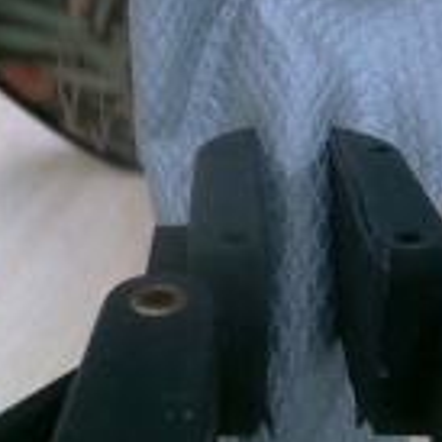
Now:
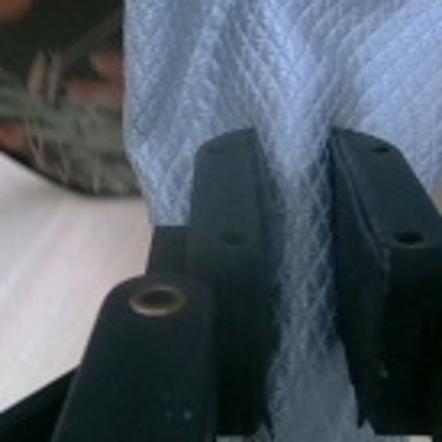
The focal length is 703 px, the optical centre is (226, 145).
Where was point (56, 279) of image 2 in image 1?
[77, 274]
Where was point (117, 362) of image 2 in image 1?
on the gripper
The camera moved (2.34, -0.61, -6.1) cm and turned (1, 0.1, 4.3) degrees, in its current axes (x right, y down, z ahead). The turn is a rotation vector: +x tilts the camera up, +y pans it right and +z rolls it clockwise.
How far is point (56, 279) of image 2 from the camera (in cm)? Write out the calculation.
Match in image 1: (77, 274)
Lens distortion: small
Without the rotation = (77, 274) rotated by (-1, -0.1, -4.3) degrees = (86, 298)
Parallax in x = 86 − 56 = 30 px
Pixels from centre = 86 − 226 = -140 px
Depth = (focal length × move right − pixels from centre × move ahead) / parallax = (703 × 2.34 − (-140) × (-6.1)) / 30 = (1645.02 − 854) / 30 = 791.02 / 30 = 26.4 cm
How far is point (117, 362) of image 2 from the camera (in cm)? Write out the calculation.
Match in image 1: it moves with the camera, so can't triangulate
Depth ≈ 5.9 cm
